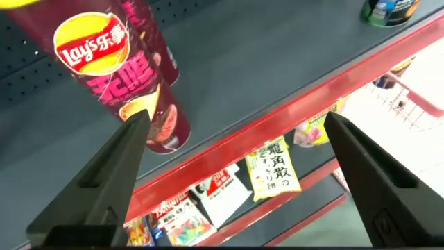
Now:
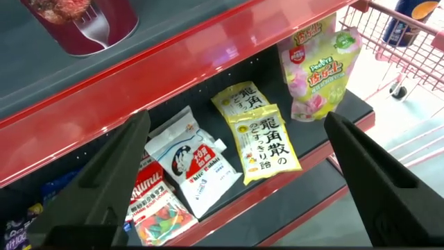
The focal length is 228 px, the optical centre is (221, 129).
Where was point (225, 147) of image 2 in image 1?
[238, 169]
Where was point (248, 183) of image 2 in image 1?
[256, 200]
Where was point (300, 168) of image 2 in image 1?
[299, 189]
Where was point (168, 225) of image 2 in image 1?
[193, 233]
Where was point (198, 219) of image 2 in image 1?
[216, 228]
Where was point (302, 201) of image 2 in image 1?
[303, 208]
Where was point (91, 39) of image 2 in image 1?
[168, 146]
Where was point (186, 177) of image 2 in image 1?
[207, 195]
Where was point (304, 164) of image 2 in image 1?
[303, 184]
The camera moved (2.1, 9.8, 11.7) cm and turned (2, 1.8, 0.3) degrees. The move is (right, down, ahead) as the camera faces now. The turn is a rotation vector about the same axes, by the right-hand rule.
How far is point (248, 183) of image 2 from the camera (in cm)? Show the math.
Same point in image 1: (256, 200)
Lens distortion: small
With the camera's turn undone = (256, 200) rotated by (-2, -1.8, -0.3) degrees = (249, 208)
Parallax in y = 208 - 183 = 25 px
Pixels from centre = 208 - 129 = 79 px
Depth = (focal length × move down - pixels from centre × move ahead) / parallax = (228 × 9.8 - 79 × 11.7) / 25 = (2234.4 - 924.3) / 25 = 1310.1 / 25 = 52.4 cm
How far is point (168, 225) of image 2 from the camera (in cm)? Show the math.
Same point in image 1: (193, 233)
Lens distortion: small
With the camera's turn undone = (193, 233) rotated by (-2, -1.8, -0.3) degrees = (186, 243)
Parallax in x = 186 - 168 = 18 px
Pixels from centre = 186 - 221 = -35 px
Depth = (focal length × move right - pixels from centre × move ahead) / parallax = (228 × 2.1 - (-35) × 11.7) / 18 = (478.8 - (-409.5)) / 18 = 888.3 / 18 = 49.3 cm
